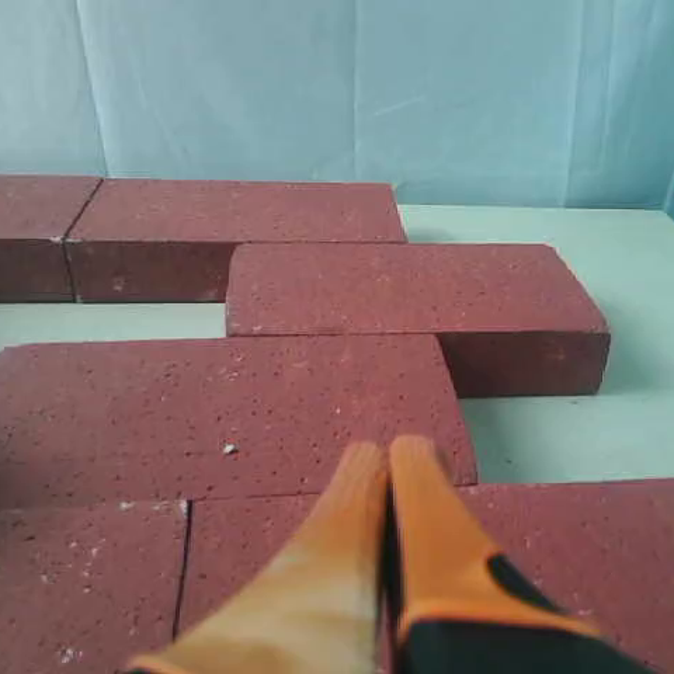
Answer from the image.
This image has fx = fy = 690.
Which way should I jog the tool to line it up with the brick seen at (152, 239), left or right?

Going by the photo, left.

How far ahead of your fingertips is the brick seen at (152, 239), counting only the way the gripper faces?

0.367 m in the pointing direction.

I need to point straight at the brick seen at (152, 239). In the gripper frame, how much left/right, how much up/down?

Move 0.164 m left and 0.052 m down.

